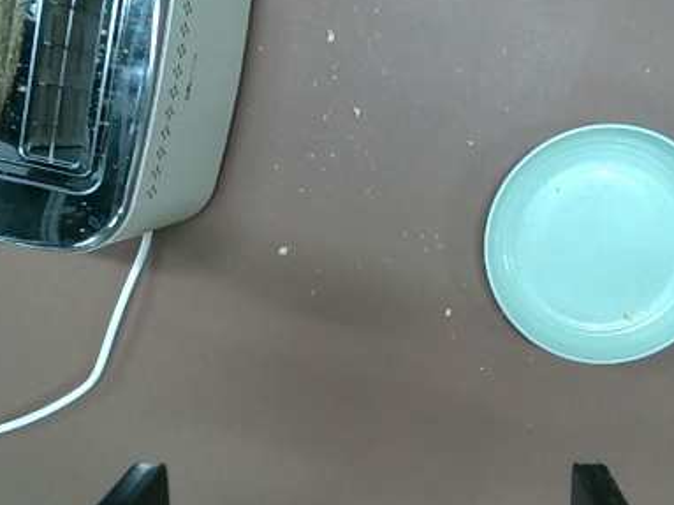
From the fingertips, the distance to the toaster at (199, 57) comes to 14.5 inches.
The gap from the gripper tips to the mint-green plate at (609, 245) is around 17.4 inches.
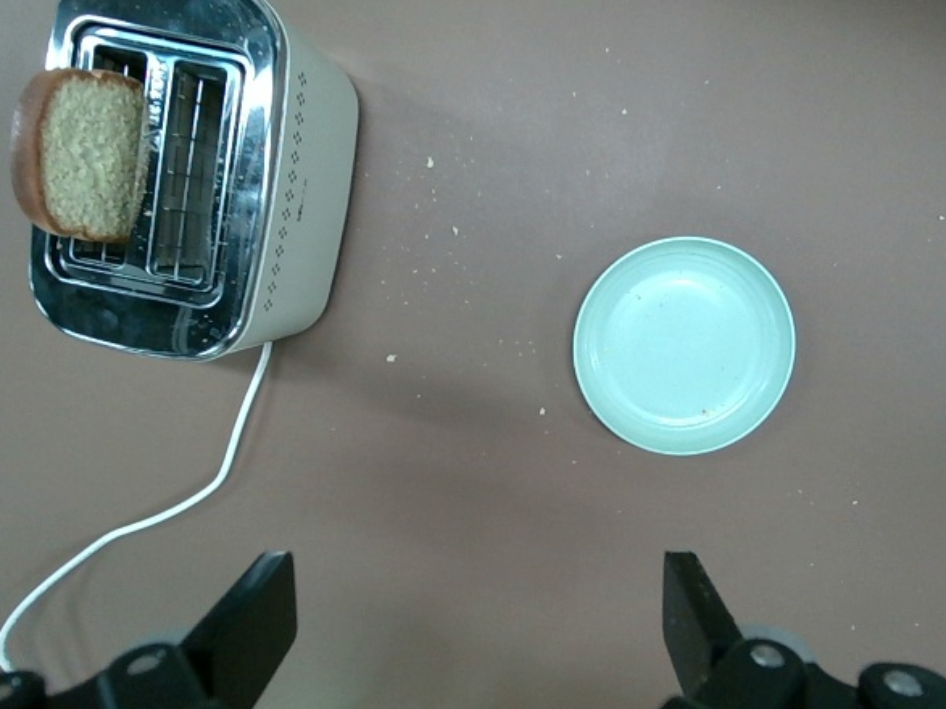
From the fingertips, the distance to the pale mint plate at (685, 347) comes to 17.4 inches.
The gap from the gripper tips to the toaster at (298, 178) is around 14.0 inches.
